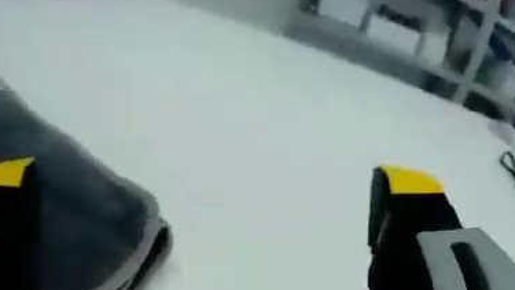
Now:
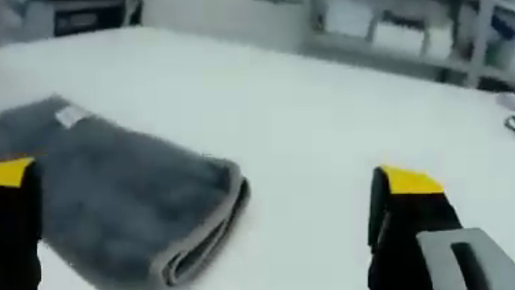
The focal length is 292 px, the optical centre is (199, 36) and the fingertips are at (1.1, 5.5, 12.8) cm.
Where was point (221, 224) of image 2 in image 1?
out of view
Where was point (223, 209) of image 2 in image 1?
[124, 271]
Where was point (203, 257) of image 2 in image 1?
out of view
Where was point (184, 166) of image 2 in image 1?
[81, 187]
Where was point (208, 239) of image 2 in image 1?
out of view
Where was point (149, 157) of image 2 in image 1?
[45, 164]
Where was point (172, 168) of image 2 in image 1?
[66, 187]
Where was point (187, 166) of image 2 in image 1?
[85, 188]
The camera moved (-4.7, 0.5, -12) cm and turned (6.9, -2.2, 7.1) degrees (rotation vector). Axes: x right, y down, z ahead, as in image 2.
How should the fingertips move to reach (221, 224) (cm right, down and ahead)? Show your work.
Same point in image 1: out of view, so can't triangulate
Depth by eye: about 22.8 cm
Right of the camera: about 2.1 cm
Down from the camera: about 17.4 cm
Offset = (right, down, depth) - fingertips = (2.1, 17.4, 22.8) - (1.1, 5.5, 12.8) = (1.0, 11.9, 10.0) cm
Between the fingers? no
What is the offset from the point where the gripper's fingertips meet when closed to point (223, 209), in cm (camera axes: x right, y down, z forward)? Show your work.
Same point in image 1: (124, 271)
Lens distortion: too large to triangulate
Depth by eye: about 23.4 cm
Right of the camera: about 2.2 cm
Down from the camera: about 16.0 cm
Offset = (right, down, depth) - fingertips = (2.2, 16.0, 23.4) - (1.1, 5.5, 12.8) = (1.1, 10.5, 10.6) cm
Between the fingers? no
